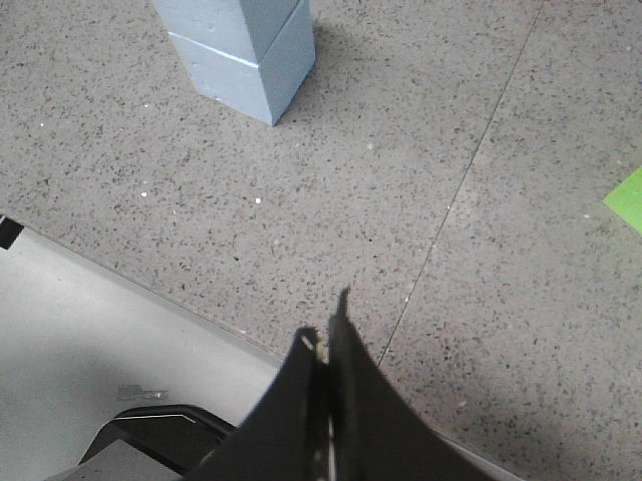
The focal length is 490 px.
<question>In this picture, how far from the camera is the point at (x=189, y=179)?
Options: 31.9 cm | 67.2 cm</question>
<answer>31.9 cm</answer>
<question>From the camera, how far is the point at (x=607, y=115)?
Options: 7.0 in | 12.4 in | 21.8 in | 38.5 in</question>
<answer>12.4 in</answer>
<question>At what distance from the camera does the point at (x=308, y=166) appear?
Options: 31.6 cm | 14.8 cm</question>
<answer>31.6 cm</answer>
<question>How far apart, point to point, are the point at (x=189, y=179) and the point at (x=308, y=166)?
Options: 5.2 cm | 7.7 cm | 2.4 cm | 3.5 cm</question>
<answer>7.7 cm</answer>
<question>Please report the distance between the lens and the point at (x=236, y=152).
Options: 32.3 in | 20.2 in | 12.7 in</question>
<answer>12.7 in</answer>
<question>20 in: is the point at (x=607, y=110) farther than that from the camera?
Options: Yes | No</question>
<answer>No</answer>
